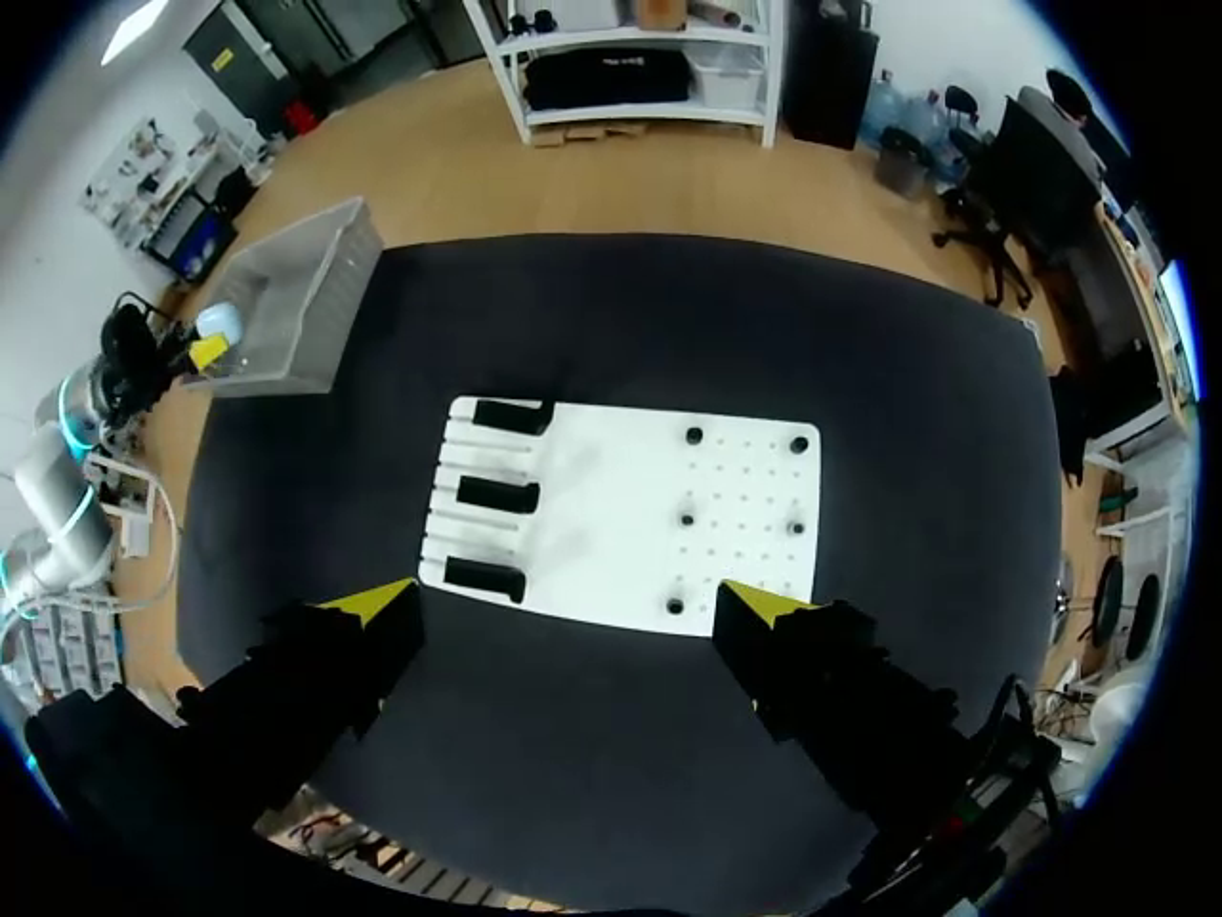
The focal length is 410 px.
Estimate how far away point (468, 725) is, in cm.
26.3
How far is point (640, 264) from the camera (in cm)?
34.4
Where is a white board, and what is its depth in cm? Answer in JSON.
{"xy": [629, 509], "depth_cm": 28.4}
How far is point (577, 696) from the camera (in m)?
0.257
